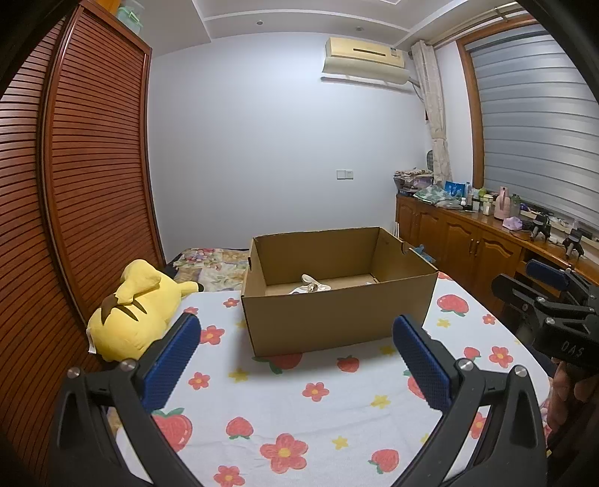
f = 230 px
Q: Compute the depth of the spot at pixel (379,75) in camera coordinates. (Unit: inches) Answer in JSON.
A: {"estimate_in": 66.5}
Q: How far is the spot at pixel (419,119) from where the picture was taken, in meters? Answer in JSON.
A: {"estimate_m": 2.003}
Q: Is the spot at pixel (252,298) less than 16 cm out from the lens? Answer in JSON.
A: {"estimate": false}
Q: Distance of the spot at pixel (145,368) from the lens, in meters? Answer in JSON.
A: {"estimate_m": 0.062}
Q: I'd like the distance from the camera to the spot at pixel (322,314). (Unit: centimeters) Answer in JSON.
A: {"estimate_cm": 31.8}
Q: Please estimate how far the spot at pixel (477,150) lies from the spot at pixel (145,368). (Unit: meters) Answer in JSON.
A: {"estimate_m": 2.281}
